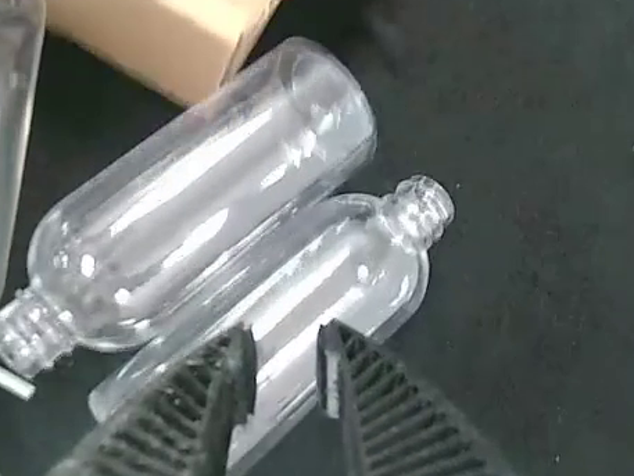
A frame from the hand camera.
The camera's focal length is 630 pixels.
The distance from the camera to the outer bottle at 344,268 comes out to 18 cm.
The distance of the spot at 439,321 from the spot at 615,77 is about 12 cm.
The photo places the spot at 154,328 at a depth of 16 cm.
